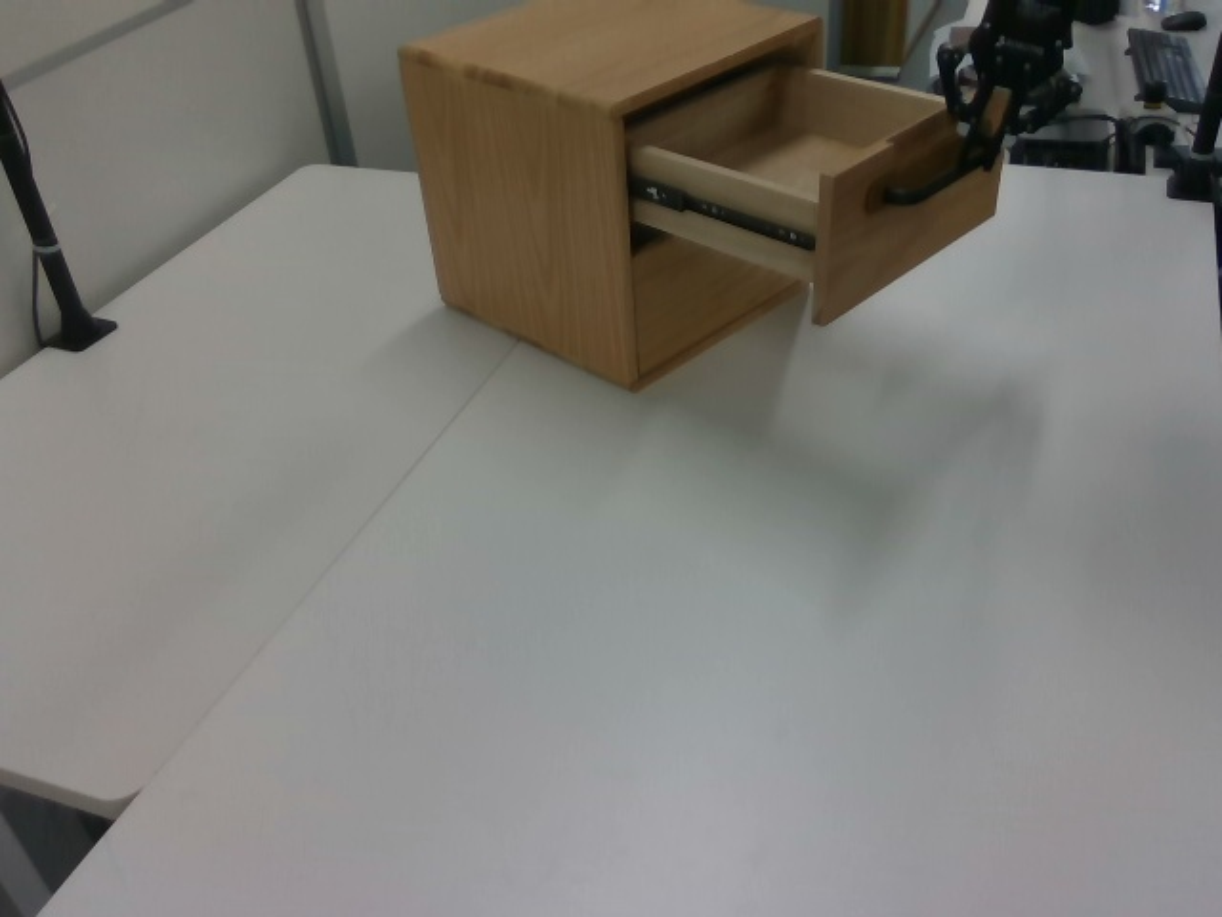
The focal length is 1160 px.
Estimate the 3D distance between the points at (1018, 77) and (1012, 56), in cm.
1.9
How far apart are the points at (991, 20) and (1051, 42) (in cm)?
5.4
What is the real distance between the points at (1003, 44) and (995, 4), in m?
0.038
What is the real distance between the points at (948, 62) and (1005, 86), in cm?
5.6
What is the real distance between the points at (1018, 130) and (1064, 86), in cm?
5.2
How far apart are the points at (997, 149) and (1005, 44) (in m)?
0.094
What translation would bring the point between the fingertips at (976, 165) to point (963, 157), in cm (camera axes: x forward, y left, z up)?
-1.1, 1.6, 0.4
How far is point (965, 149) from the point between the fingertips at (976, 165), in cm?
2.4
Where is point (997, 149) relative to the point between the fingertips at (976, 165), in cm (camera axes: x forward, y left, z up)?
-2.4, -1.2, 0.8
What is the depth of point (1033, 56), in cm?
102.5
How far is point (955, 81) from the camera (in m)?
1.054
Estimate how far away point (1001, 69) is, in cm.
103.1
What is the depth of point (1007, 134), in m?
1.065
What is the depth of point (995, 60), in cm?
102.8
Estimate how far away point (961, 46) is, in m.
1.044
